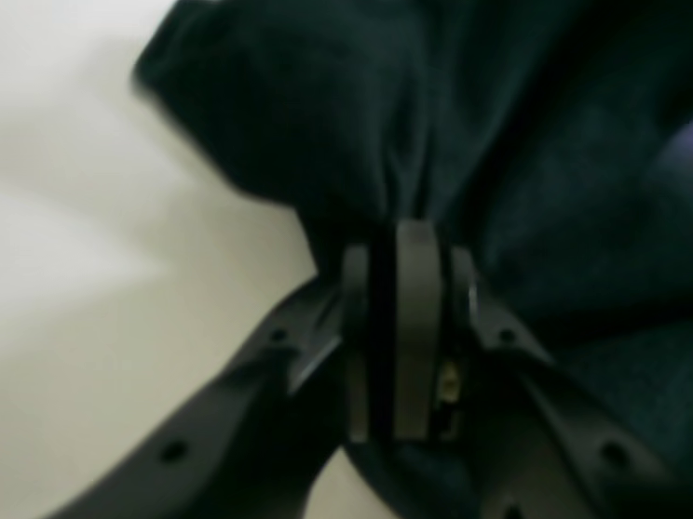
<question>Depth of the t-shirt at pixel 633,225 from the viewer, in inches? No need to be exact.</question>
<answer>Approximately 5 inches</answer>
<question>is pixel 449,493 behind pixel 220,222 depth-wise
True or false?</question>
<answer>False</answer>
<question>Give an estimate of the distance between the t-shirt at pixel 633,225 and pixel 220,222. (in inches) No need to be exact.</question>
<answer>Approximately 4 inches</answer>
